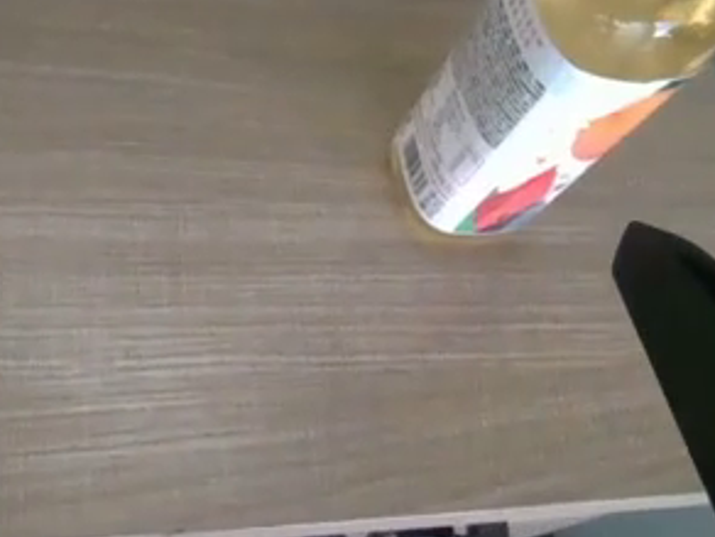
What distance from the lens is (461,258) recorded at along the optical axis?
37.3 centimetres

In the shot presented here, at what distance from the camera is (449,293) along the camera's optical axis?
362 millimetres

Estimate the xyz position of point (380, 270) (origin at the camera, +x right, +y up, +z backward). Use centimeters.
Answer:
(0.9, -0.1, -35.6)

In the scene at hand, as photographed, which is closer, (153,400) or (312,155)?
(153,400)

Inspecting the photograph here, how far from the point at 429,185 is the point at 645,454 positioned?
0.14 m

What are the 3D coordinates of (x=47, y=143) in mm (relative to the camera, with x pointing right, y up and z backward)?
(-134, 55, -334)

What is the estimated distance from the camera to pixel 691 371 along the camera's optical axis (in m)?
0.11

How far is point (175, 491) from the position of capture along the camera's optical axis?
282 millimetres

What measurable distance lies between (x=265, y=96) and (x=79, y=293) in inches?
5.39

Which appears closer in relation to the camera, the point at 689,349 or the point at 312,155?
the point at 689,349

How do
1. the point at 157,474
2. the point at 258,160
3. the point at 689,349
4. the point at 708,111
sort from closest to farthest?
the point at 689,349, the point at 157,474, the point at 258,160, the point at 708,111

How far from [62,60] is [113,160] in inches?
2.37

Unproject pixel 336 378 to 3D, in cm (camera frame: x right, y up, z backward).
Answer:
(-0.9, -4.5, -32.5)

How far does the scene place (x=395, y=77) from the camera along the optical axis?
1.365ft

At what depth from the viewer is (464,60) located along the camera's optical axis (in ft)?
1.03

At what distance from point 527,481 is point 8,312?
0.707ft

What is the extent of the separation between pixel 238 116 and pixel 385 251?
0.306ft

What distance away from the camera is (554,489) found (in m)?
0.33

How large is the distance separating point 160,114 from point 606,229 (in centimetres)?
22.0

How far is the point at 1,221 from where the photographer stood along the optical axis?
1.015ft

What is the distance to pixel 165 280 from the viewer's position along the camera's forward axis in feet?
1.05

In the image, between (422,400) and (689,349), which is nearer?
(689,349)

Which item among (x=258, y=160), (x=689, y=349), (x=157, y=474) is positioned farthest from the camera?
(x=258, y=160)
